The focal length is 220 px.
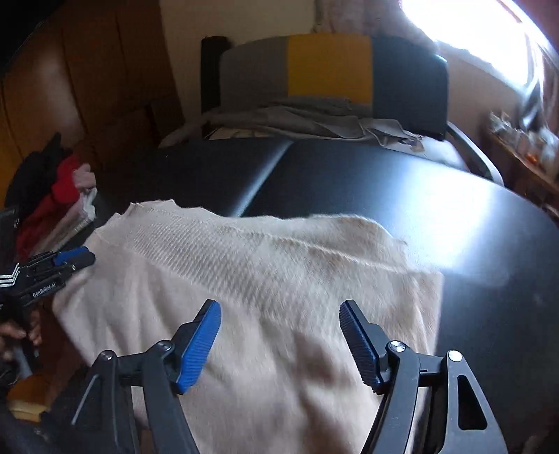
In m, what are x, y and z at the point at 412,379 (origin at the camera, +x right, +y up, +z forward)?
(0.048, -0.048, 0.054)

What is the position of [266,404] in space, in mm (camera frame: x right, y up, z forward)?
(-10, -128, 135)

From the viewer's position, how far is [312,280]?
19.3 cm

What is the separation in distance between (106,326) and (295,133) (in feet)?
2.377

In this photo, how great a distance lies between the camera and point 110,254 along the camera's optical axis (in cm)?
23.9

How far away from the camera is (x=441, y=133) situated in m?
0.632

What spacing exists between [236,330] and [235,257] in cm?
7.6

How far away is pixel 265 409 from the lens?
13.3 cm

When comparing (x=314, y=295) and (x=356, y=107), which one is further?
(x=356, y=107)

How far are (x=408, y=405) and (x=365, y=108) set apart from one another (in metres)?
0.919

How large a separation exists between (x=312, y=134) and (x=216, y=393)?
717mm

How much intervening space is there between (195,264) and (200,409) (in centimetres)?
14.6

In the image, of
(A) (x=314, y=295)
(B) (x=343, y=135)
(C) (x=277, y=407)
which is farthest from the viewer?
(B) (x=343, y=135)

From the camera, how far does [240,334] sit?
170mm

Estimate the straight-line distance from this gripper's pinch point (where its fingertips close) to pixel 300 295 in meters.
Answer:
0.060

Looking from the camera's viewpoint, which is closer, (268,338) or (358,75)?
(268,338)

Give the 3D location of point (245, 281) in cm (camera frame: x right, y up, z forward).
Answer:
(-3.1, -3.6, 20.1)

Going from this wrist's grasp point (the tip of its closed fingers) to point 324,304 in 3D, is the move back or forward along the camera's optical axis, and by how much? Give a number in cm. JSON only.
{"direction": "forward", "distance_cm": 4.9}

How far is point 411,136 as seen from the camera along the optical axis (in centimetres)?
55.8

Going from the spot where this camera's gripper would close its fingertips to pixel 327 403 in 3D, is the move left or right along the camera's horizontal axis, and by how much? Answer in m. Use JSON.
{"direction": "right", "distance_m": 0.037}

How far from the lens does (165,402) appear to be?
46mm

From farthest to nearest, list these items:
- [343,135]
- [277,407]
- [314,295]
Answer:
[343,135] → [314,295] → [277,407]

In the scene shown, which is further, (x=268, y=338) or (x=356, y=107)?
(x=356, y=107)

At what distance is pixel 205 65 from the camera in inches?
32.55

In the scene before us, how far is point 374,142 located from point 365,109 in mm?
254

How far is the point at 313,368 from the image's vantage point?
0.148 meters

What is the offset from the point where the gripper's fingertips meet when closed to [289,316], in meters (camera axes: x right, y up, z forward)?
(0.008, -0.026, 0.046)
